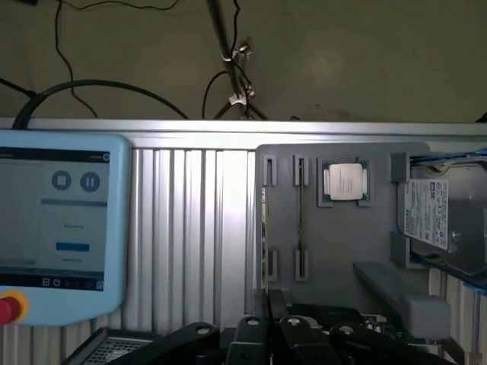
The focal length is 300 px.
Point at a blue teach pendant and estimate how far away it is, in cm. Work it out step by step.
Pixel: (61, 228)
Edges: (65, 132), (65, 324)
Size in the image = 324 - 132 = 192 px
Real size ≈ 22.3 cm
Distance from the camera = focal length * real size / size in the image = 300 * 22.3 / 192 = 34.8 cm
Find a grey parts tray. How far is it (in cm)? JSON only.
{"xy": [342, 252], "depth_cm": 36.1}
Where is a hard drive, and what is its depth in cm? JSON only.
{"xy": [428, 212], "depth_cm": 28.8}
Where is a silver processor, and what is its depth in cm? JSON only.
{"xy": [343, 182], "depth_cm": 34.7}
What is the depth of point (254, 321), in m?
0.111
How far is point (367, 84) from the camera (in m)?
1.197
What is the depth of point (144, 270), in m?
0.378
